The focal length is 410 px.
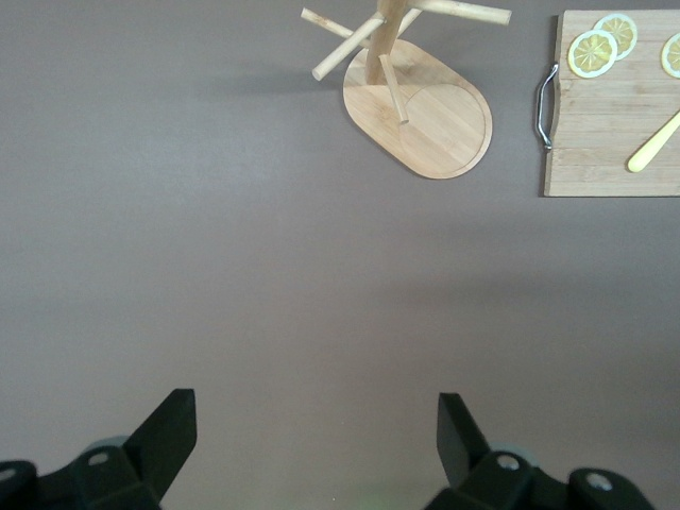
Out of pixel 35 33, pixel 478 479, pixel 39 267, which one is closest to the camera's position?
pixel 478 479

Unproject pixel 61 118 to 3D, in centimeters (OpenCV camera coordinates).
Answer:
(-39.5, -19.7, 57.1)

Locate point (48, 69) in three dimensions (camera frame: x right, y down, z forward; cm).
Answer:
(-40.4, -26.0, 56.0)

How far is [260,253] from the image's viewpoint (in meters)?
0.60

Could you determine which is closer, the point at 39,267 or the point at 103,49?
the point at 103,49

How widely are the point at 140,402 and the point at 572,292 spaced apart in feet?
2.25

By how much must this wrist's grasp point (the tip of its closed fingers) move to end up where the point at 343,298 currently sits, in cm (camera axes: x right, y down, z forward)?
(1.1, -0.5, 45.1)

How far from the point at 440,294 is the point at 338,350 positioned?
0.575 ft

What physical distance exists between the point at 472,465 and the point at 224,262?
0.54 m

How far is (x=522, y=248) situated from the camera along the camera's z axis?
1.972 feet

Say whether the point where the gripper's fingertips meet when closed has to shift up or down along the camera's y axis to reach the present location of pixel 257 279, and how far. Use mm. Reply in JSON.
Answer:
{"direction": "up", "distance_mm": 32}

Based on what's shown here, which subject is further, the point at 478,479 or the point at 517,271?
the point at 517,271

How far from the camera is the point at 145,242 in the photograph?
0.60 m

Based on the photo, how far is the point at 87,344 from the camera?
0.63m

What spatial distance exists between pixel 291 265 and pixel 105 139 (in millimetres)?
315

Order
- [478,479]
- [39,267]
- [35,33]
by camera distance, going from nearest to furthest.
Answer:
[478,479] < [35,33] < [39,267]

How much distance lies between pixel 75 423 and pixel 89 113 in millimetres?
480

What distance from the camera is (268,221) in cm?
59.6

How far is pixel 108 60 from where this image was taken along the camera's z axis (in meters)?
0.56

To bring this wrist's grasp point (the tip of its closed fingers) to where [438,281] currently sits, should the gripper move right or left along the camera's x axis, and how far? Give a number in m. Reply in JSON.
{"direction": "right", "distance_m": 0.151}

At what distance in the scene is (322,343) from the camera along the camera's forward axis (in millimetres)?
628

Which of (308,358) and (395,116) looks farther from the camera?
(308,358)

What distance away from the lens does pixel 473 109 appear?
1.838 ft

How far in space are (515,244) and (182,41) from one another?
54.6 centimetres

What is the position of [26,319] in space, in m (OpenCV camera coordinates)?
(-0.484, 0.091, 0.622)

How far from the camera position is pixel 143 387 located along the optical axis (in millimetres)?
642

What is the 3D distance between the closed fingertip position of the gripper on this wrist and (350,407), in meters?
0.51
